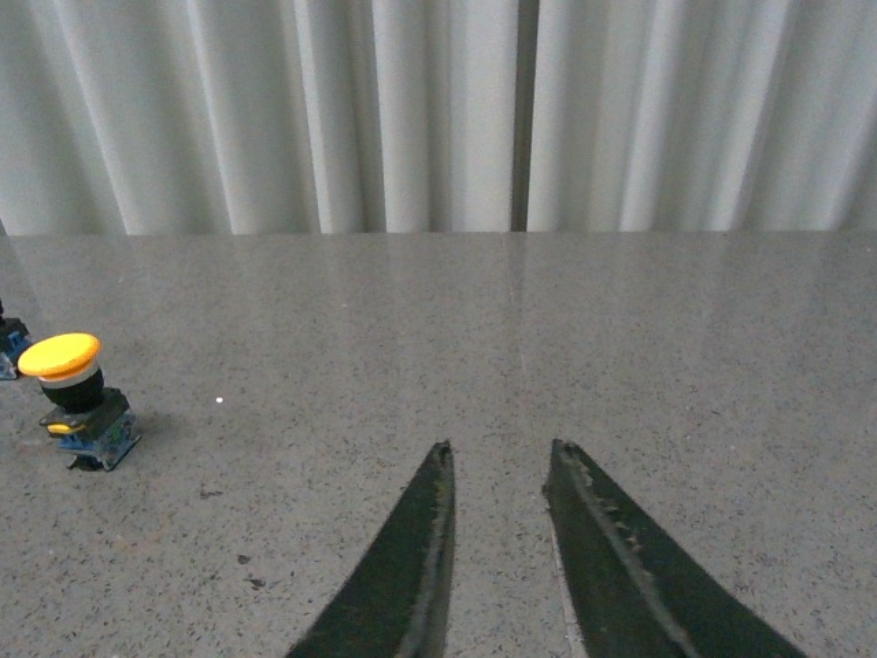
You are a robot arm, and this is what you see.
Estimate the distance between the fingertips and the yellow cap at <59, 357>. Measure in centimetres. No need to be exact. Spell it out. twenty-eight centimetres
